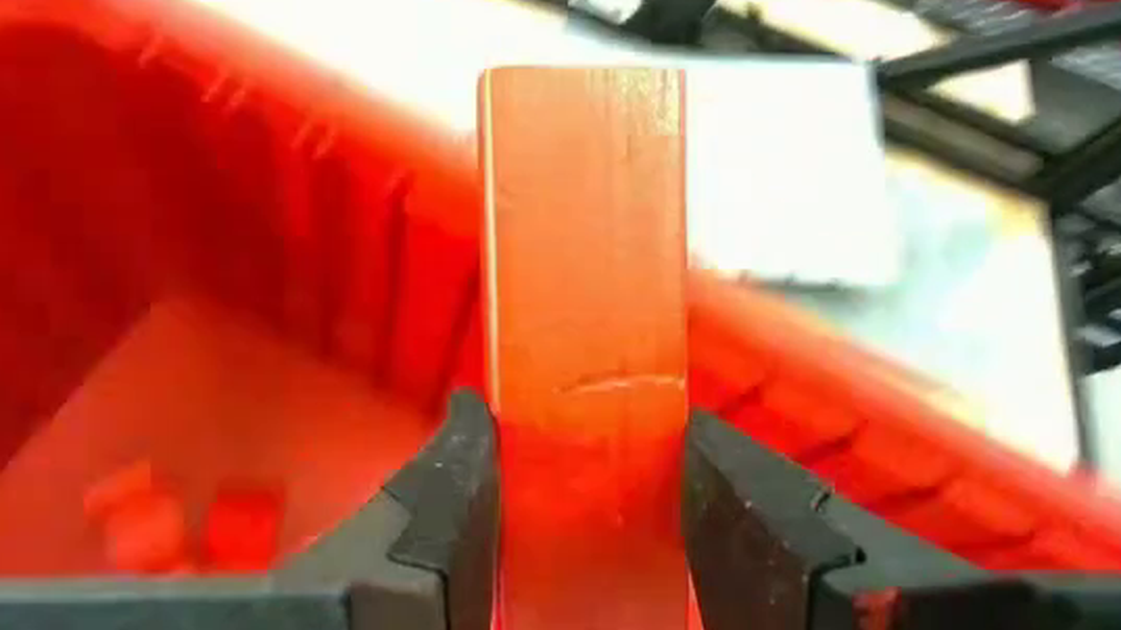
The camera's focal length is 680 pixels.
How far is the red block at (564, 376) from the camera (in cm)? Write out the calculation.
True size ~ 2.9 cm
Edge pixels: (489, 377), (685, 375)
Apparent size = sqrt((685 - 489)**2 + (377 - 375)**2) = 196 px
Distance from the camera = focal length * true size / apparent size = 680 * 2.9 / 196 = 10.1 cm
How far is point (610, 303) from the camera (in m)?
0.100
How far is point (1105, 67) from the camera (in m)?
1.786
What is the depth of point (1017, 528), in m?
0.223
